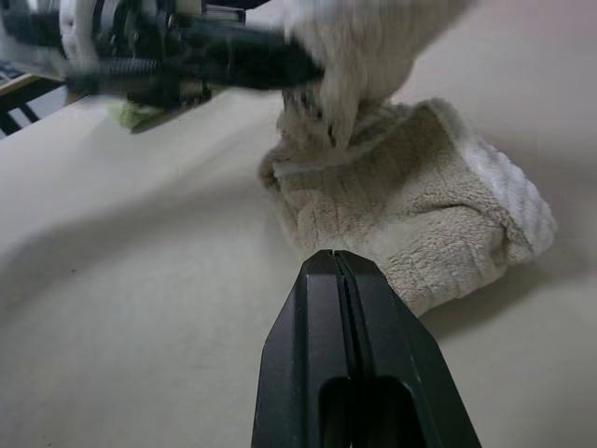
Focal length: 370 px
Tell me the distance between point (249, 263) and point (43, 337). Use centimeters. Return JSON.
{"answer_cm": 14.1}
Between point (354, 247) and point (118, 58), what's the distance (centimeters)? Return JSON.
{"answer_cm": 14.5}
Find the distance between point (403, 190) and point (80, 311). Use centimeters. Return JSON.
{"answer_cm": 21.6}
